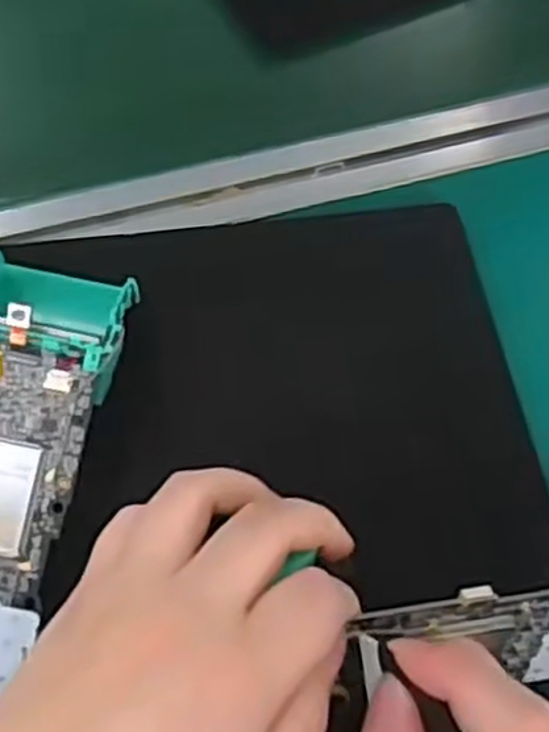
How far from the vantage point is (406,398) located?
40.7 centimetres

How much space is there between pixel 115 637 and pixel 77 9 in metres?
0.82

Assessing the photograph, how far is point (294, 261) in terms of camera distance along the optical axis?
428 millimetres

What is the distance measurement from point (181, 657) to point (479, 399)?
0.20m

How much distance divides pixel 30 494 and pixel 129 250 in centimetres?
13.0

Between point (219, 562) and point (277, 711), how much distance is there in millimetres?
44

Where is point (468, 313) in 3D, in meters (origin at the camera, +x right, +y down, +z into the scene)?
(0.089, -0.025, 0.418)

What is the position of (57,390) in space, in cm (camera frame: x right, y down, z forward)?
(-8.4, 0.9, 34.1)

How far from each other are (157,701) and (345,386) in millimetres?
193

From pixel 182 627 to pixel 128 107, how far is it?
808mm

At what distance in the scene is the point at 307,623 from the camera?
0.27m

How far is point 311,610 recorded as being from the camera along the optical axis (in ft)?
0.88

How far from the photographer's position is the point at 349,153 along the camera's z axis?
47.4 centimetres

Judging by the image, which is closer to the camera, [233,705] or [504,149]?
[233,705]

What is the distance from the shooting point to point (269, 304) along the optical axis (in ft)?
1.38

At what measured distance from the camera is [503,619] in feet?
1.00

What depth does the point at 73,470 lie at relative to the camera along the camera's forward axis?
0.34m

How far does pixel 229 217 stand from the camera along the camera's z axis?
44.0 cm

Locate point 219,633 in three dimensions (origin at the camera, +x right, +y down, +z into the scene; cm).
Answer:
(-1.6, 7.5, 26.0)

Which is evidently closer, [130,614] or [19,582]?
[130,614]

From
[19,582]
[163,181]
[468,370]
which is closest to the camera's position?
[19,582]

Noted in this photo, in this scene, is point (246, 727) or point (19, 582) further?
point (19, 582)

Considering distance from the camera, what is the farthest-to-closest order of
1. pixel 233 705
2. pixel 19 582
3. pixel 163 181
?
pixel 163 181, pixel 19 582, pixel 233 705
